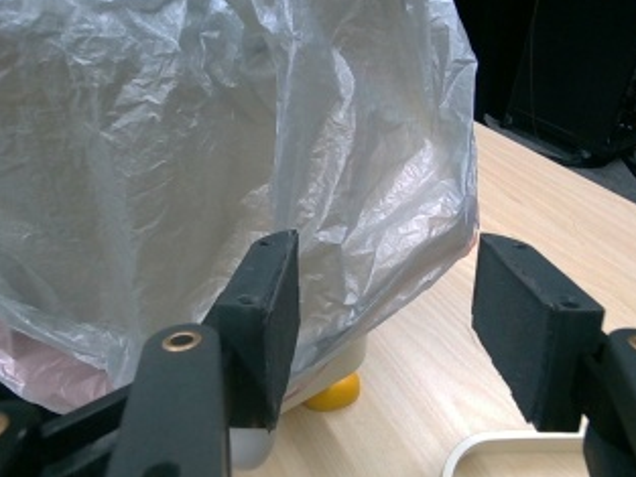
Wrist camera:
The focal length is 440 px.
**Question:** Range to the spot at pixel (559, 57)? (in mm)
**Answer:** 1553 millimetres

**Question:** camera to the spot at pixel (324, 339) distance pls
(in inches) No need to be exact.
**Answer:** 4 inches

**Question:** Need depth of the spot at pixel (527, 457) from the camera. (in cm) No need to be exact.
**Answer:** 29 centimetres

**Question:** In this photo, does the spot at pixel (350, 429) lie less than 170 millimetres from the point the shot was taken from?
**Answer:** no

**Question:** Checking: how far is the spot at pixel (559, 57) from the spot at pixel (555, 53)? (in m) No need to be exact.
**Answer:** 0.02 metres

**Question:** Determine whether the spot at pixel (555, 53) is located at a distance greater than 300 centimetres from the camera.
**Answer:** no

